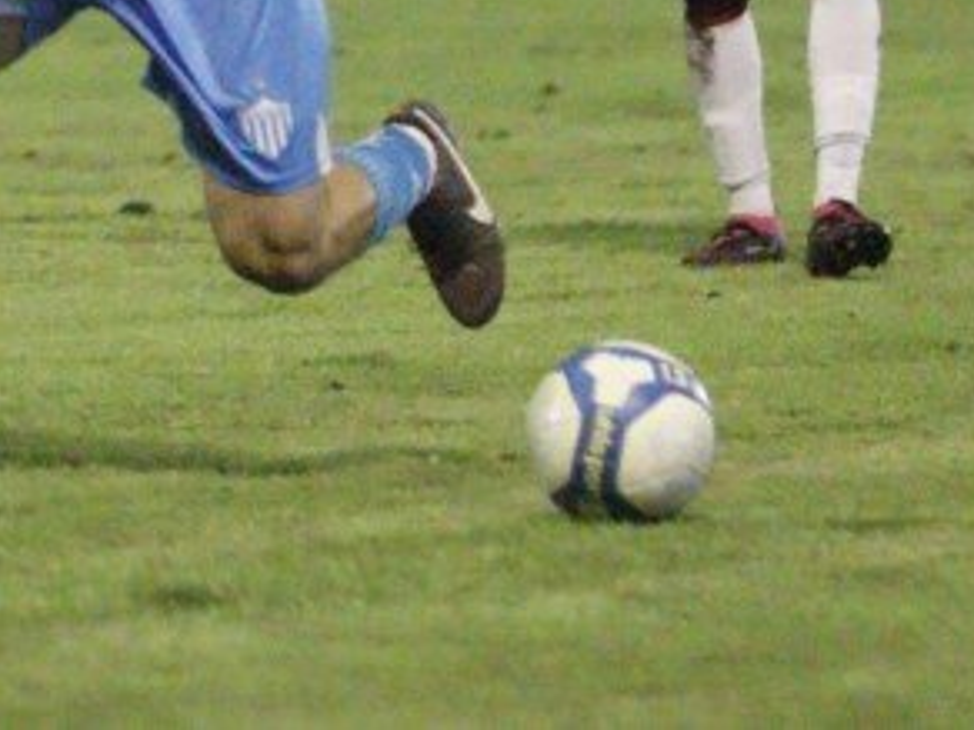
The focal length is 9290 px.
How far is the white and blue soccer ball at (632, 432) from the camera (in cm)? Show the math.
Edges: (524, 431), (718, 431)
Actual size ≈ 27.6 cm
Size in pixels = 718 − 524 = 194 px
Distance = focal length × actual size ÷ size in pixels = 9290 × 27.6 ÷ 194 = 1321.7 cm
